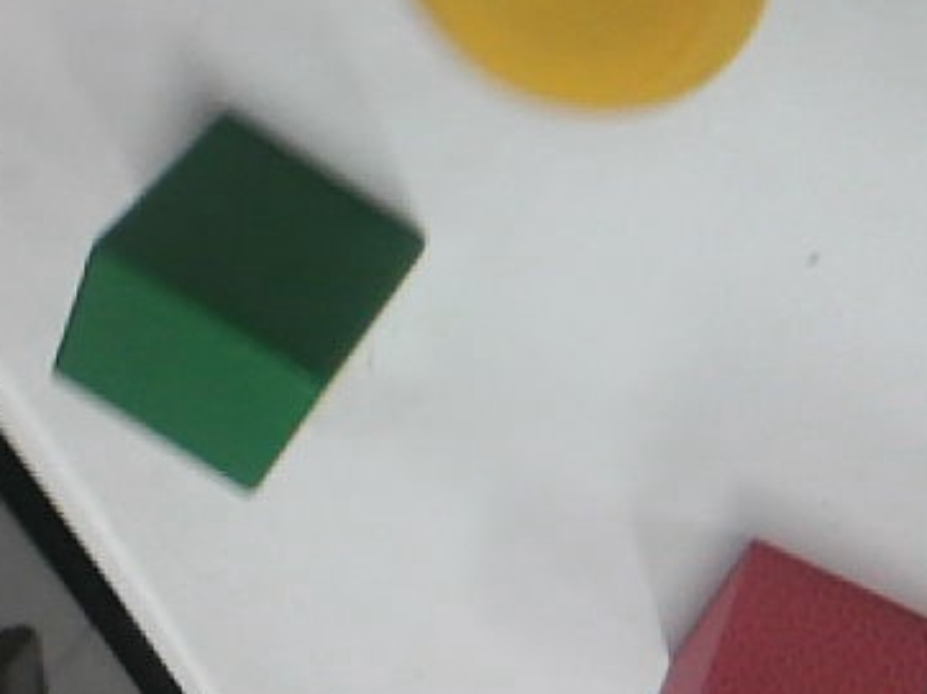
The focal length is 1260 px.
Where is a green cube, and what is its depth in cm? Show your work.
Position in the image: (244, 277)
Endpoints: (148, 424), (308, 167)
Apparent span = √((308 − 148)² + (424 − 167)²) = 303 px
Actual span ≈ 5.9 cm
Distance = focal length × actual span / apparent span = 1260 × 5.9 / 303 = 24.5 cm
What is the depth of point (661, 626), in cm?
30.9
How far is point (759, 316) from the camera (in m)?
0.23
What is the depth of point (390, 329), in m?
0.28
